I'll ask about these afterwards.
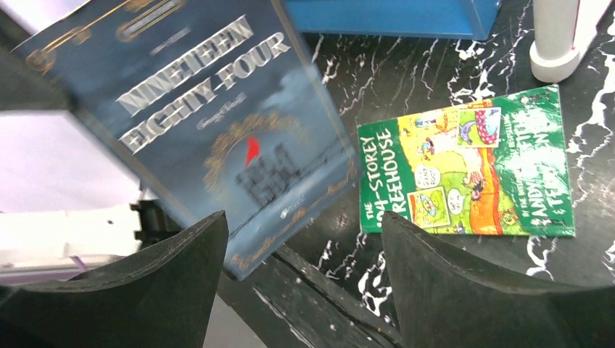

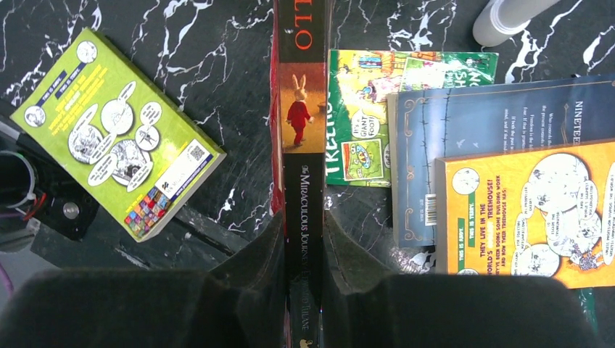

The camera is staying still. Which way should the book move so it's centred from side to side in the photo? right
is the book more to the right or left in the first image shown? right
